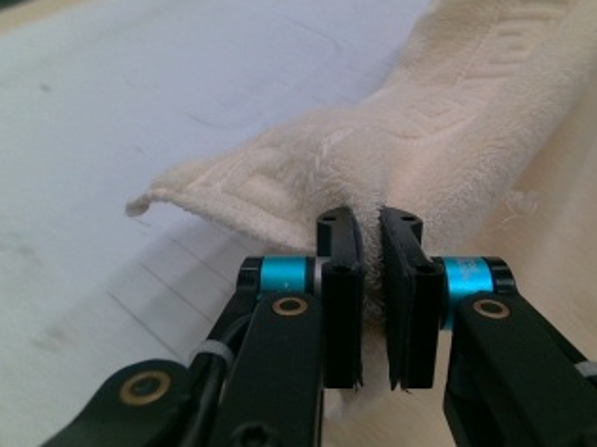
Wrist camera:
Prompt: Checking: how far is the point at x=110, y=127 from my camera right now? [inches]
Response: About 10.7 in

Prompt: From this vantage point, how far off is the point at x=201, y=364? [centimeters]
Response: About 6.4 cm

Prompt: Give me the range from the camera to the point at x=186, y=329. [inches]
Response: About 7.4 in

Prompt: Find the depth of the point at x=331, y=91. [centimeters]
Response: About 29.9 cm

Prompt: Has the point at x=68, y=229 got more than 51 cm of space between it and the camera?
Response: No

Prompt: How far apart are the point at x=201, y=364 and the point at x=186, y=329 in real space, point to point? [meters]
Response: About 0.132 m

